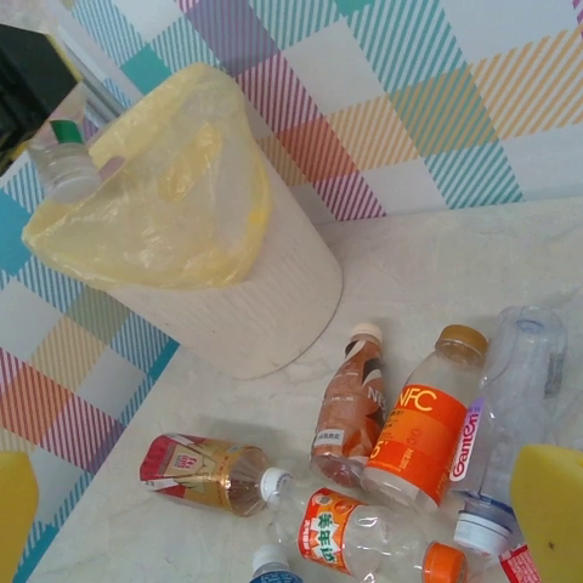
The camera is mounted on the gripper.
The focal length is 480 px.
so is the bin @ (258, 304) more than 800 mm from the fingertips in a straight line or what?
no
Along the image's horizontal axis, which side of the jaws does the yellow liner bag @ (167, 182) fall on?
left
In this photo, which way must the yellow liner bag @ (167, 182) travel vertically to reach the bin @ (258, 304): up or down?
down
